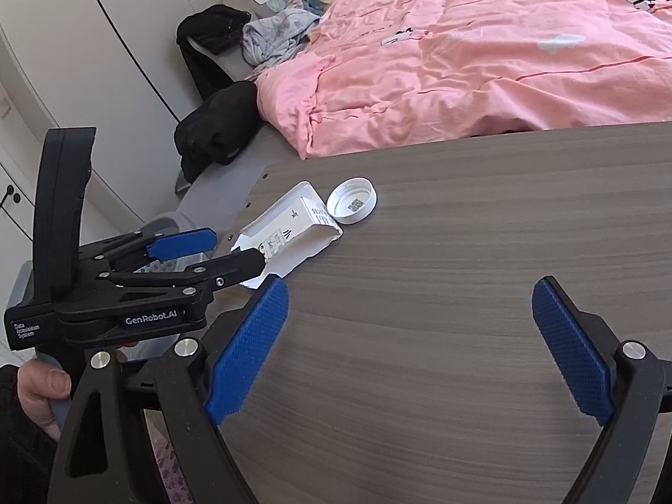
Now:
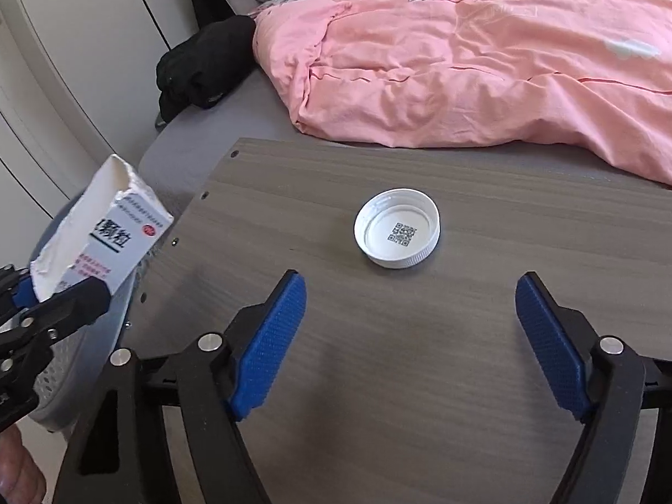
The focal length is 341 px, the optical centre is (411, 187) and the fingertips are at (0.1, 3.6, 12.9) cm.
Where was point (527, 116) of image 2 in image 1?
[476, 116]
